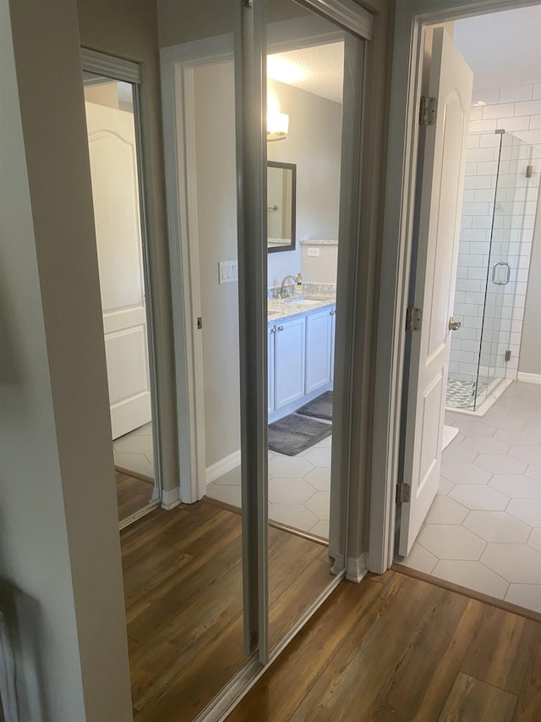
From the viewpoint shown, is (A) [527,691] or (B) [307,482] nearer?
(A) [527,691]

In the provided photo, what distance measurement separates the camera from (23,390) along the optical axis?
0.94m

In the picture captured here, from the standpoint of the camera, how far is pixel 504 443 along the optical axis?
11.8 ft

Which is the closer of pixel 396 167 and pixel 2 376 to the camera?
pixel 2 376

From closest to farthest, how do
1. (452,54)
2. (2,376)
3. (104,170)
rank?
(2,376), (104,170), (452,54)

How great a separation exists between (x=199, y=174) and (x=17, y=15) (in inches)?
36.3

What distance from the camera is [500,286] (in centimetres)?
467

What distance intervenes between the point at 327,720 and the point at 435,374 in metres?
1.43

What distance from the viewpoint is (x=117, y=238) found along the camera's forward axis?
1.46 meters

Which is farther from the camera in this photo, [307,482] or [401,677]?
[307,482]

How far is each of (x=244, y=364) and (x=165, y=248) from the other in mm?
447

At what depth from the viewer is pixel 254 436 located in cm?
165

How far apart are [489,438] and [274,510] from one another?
196 cm

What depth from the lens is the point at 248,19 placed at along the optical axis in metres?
1.38

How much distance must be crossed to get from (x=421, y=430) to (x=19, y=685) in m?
1.70

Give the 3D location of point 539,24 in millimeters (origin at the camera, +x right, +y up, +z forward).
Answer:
(1469, 1831, 2963)

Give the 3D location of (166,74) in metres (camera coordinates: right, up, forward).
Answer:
(-0.29, 0.79, 1.50)

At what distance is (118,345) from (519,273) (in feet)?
13.5

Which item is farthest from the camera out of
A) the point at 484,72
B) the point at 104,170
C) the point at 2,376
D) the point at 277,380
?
the point at 484,72

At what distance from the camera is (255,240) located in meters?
1.50

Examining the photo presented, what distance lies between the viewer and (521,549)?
244 cm

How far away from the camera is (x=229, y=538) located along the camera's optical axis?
2041 mm

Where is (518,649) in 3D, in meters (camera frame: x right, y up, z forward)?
(0.86, -1.00, 1.88)
